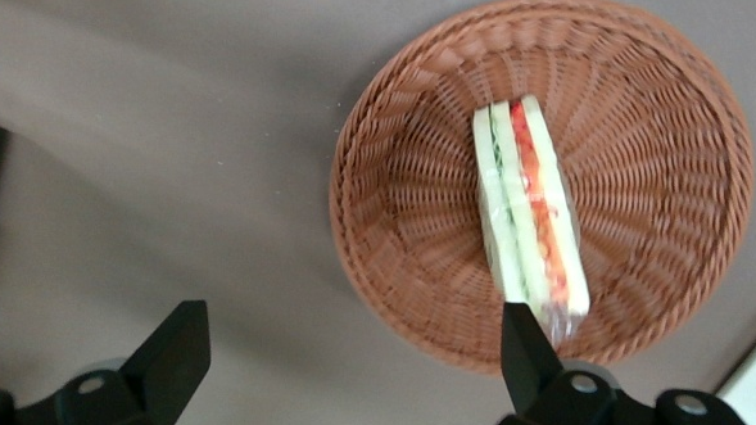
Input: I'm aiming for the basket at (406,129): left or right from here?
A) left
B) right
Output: B)
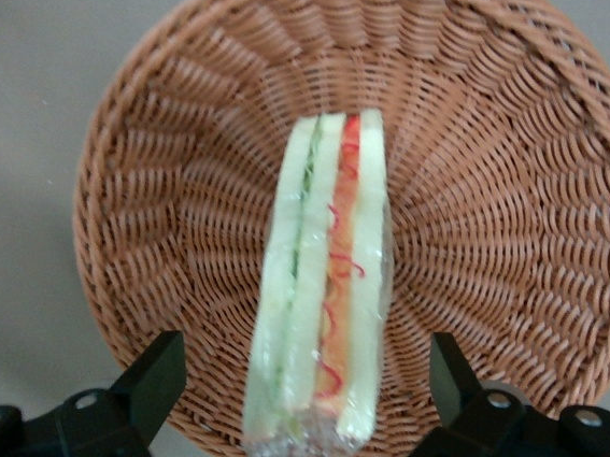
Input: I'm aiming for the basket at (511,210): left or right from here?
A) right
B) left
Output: A)
